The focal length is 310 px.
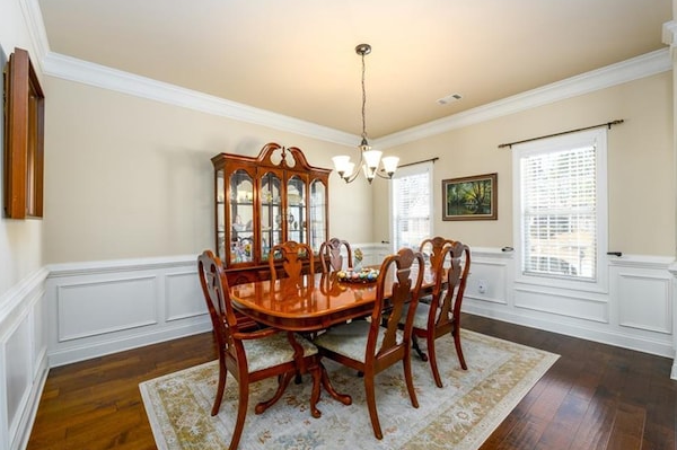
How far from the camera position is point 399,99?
374 cm

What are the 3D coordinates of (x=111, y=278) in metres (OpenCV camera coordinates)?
(-2.21, 0.52, 2.99)

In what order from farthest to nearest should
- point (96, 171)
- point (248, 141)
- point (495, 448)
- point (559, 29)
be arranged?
point (248, 141), point (96, 171), point (559, 29), point (495, 448)

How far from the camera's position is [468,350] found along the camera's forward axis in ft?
9.72

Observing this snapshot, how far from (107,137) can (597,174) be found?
489 centimetres

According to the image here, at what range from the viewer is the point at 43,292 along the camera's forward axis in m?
2.57

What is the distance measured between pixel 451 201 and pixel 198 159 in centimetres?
332

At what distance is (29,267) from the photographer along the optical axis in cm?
208

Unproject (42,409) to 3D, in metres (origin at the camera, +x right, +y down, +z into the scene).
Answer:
(-1.99, 1.24, 2.04)

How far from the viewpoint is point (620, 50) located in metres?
2.78

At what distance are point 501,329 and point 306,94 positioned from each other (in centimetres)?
349

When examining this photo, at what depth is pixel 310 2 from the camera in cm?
212

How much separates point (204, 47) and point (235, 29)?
0.41 meters

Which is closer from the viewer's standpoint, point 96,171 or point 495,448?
point 495,448

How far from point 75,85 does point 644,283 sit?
18.4 feet

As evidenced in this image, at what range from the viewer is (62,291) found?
2.77 meters

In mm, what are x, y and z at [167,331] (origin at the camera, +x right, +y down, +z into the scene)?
(-1835, 1139, 3297)

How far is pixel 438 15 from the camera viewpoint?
2254 mm

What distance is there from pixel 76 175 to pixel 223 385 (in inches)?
94.2

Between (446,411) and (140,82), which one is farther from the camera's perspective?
(140,82)

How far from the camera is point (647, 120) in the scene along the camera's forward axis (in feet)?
9.66

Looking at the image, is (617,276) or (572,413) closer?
(572,413)

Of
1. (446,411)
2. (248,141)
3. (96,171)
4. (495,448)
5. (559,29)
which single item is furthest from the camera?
(248,141)
